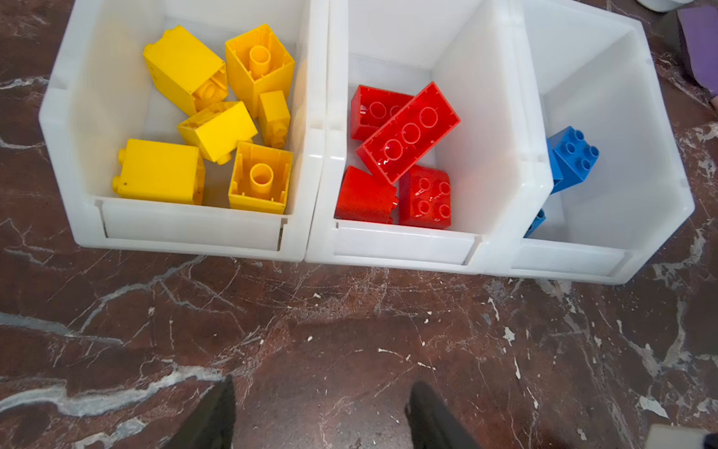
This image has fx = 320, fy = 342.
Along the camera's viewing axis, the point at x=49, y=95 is 11.7 centimetres out.
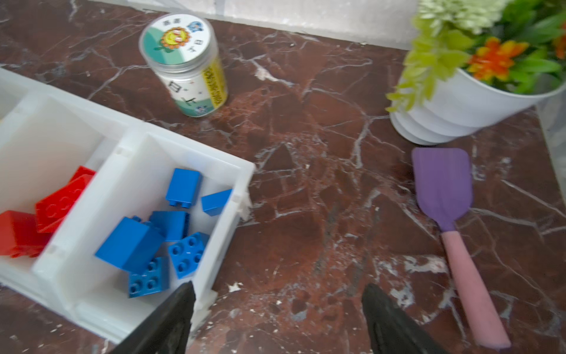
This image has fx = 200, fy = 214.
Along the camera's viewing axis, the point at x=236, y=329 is 21.1 centimetres out.
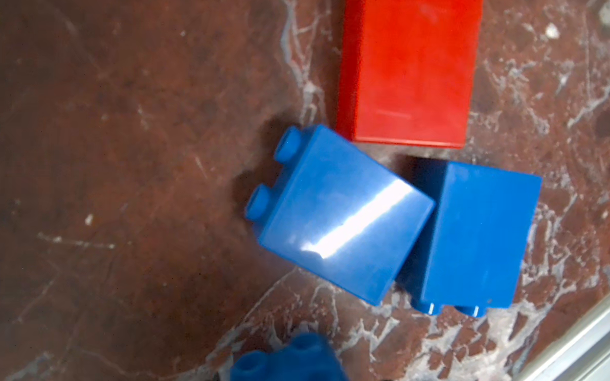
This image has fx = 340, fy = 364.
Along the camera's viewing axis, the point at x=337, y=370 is 9.1 centimetres out.
